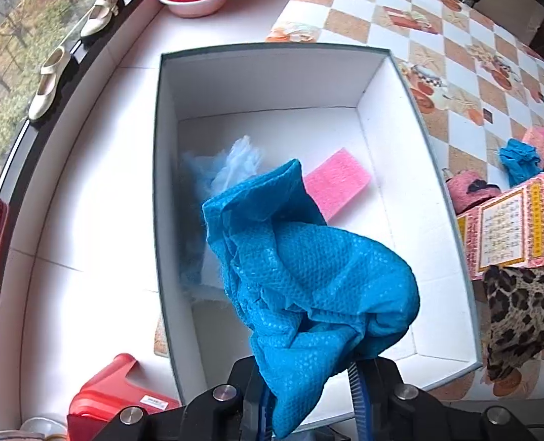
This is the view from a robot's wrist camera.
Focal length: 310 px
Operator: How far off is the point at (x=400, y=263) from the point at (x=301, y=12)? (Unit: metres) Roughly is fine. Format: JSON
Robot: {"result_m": 0.44}
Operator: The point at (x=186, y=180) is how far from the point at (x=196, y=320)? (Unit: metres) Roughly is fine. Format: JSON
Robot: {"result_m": 0.12}
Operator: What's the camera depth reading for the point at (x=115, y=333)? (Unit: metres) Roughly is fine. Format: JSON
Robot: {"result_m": 0.74}
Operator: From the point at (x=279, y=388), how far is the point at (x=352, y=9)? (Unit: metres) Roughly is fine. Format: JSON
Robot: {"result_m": 0.51}
